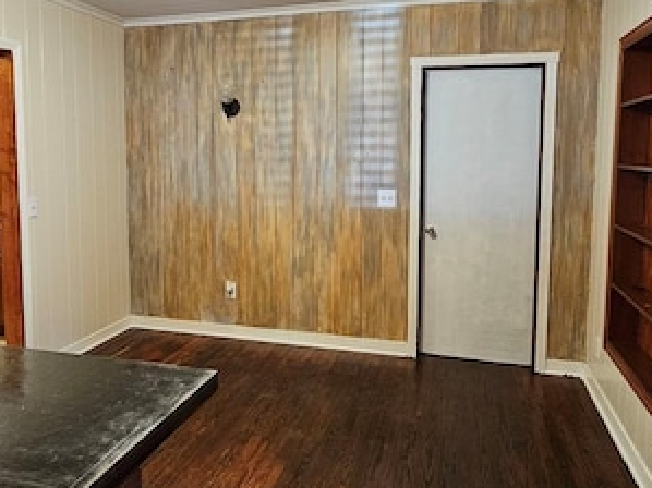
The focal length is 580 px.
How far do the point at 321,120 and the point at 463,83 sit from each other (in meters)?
0.97

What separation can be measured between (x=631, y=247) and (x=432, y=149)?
4.29 feet

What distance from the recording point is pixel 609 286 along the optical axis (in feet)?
10.7

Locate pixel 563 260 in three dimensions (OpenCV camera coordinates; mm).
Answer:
(1489, 85, 3811)

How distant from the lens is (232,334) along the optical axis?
4430mm

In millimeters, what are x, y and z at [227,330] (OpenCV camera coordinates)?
(-771, 644, 4441)

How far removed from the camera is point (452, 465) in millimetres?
2785

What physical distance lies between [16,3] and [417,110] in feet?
8.38

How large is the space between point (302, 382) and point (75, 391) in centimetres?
275

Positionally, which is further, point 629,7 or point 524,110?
point 524,110

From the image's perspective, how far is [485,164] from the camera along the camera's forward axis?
385 centimetres

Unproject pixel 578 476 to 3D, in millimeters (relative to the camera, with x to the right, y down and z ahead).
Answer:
(1106, 1015, 2738)

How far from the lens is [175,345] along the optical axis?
13.8ft

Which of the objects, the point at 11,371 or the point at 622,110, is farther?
the point at 622,110

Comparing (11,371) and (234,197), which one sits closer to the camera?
(11,371)

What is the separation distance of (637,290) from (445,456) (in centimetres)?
133

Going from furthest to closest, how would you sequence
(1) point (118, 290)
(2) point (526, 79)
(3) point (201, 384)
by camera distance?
1. (1) point (118, 290)
2. (2) point (526, 79)
3. (3) point (201, 384)

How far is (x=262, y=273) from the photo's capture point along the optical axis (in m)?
4.31

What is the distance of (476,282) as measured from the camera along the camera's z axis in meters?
4.00

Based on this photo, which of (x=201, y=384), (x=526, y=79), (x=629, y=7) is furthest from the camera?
(x=526, y=79)

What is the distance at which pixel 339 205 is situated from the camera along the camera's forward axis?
408 centimetres

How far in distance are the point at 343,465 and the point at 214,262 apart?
6.81ft

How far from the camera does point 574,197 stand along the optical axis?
3.74m
